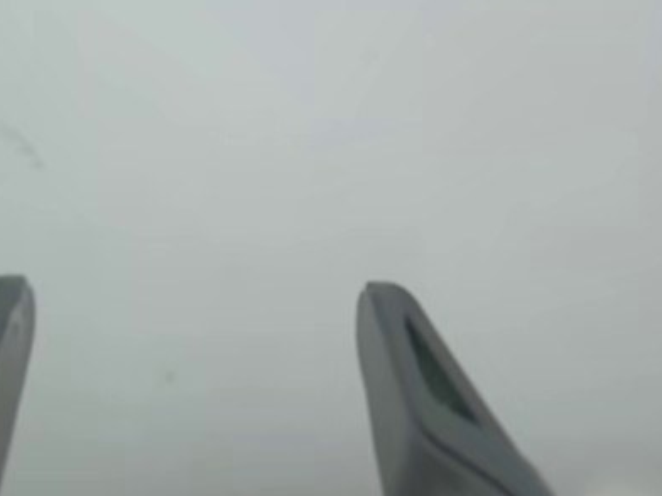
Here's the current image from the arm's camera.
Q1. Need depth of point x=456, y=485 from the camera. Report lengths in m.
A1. Point x=456, y=485 sits about 0.081 m away.

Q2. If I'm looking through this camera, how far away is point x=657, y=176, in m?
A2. Close to 0.640 m.

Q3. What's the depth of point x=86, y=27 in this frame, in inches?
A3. Point x=86, y=27 sits about 19.7 in away.

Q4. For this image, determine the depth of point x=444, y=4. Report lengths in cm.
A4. Close to 54.3 cm.

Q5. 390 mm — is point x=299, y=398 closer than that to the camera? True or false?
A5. False.

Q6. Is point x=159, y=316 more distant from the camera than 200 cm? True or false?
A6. False.

